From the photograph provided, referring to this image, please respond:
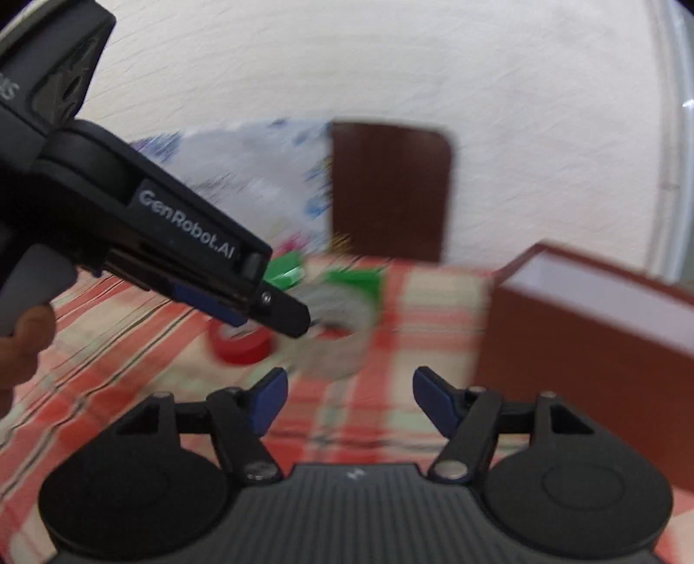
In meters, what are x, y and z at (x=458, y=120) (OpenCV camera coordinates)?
(0.174, -0.303, 0.468)

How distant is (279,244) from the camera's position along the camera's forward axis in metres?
0.58

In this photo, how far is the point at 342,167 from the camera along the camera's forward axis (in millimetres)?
511

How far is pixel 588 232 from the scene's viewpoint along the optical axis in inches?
19.47

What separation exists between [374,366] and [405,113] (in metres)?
0.43

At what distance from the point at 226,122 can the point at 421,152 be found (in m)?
0.37

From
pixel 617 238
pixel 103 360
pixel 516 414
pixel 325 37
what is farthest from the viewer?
pixel 617 238

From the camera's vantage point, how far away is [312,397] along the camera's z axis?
0.763 ft

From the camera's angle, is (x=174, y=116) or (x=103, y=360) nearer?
(x=103, y=360)

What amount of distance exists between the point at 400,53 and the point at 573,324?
51.3cm

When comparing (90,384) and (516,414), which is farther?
(90,384)

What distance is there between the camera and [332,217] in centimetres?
54.5

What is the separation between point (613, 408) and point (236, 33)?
31.32 inches

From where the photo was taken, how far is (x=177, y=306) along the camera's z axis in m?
0.34

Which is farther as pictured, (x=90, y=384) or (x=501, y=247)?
(x=501, y=247)

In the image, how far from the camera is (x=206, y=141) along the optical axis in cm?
52.1

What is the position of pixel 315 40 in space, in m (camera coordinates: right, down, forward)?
(-0.073, -0.468, 0.443)

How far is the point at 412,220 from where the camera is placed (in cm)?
52.6

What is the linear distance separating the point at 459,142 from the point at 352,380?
43.9cm

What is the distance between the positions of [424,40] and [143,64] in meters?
0.63

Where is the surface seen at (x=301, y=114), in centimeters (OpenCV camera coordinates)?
(-9.7, -32.8, 50.1)

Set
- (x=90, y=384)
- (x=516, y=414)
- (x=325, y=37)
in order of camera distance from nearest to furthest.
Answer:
(x=516, y=414), (x=90, y=384), (x=325, y=37)

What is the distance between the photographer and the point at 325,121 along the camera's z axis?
487 mm
